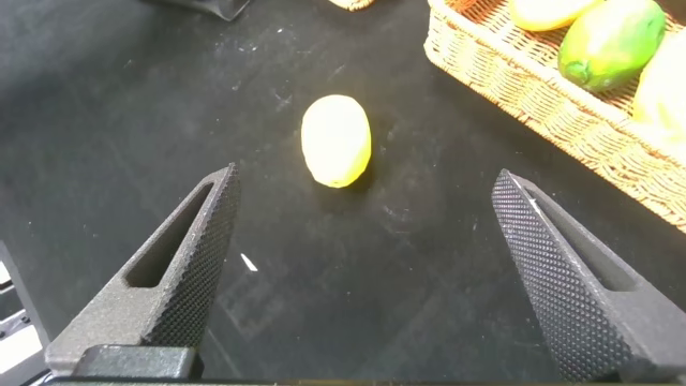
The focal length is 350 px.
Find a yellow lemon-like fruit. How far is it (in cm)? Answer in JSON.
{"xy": [337, 134], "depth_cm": 29.4}
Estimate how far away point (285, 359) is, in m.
0.288
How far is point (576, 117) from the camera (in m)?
0.263
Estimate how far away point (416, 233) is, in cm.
30.1
